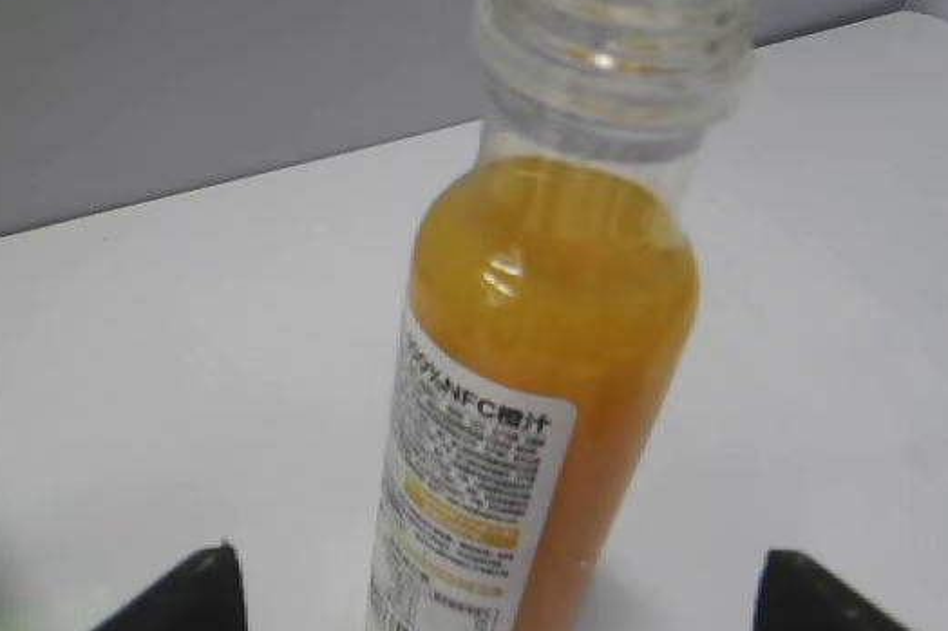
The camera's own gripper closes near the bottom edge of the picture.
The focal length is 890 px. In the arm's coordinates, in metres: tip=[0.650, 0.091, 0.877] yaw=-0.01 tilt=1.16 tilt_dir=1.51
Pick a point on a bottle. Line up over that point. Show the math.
Bottle: pixel (549, 313)
Going straight down, the gripper lands: below the image
Error right in the image ≈ 0.006 m
Error up in the image ≈ 0.043 m
Image right, in the arm's axes = (cos(yaw), sin(yaw)) = (cos(-0.01), sin(-0.01)) = (1.000, -0.010)
Image up, in the arm's axes = (-sin(yaw), cos(yaw)) = (0.010, 1.000)
Move = error right * image right + error up * image up = 0.006 * (1.000, -0.010) + 0.043 * (0.010, 1.000) = (0.006, 0.043) m
Target = tip + move = (0.650, 0.091) + (0.006, 0.043) = (0.656, 0.134) m
Length of the move = sqrt(0.006^2 + 0.043^2) = 0.043 m
Lined up already (within 0.02 m)? 0.043 >= 0.02, so no
